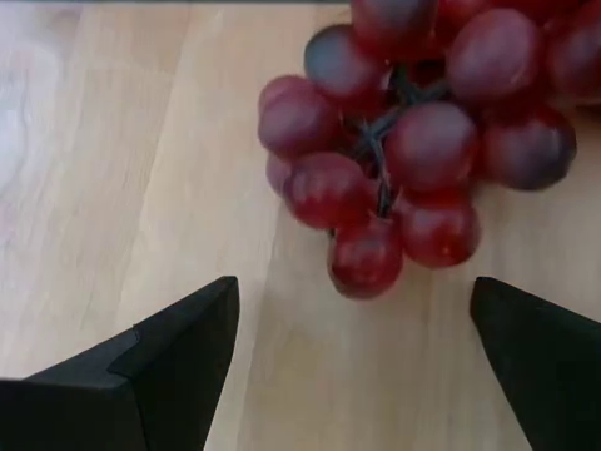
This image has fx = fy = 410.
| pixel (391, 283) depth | 91 mm |
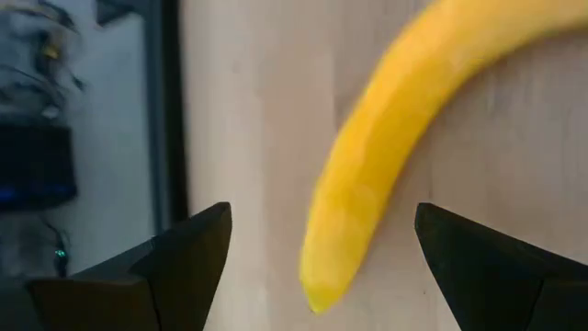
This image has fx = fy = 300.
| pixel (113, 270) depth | 62 mm |
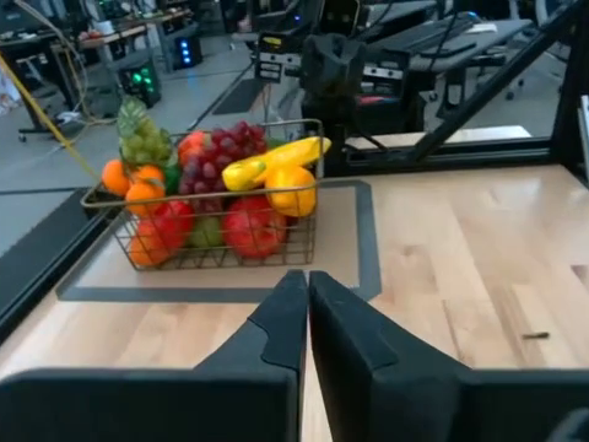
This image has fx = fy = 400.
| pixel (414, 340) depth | 69 mm |
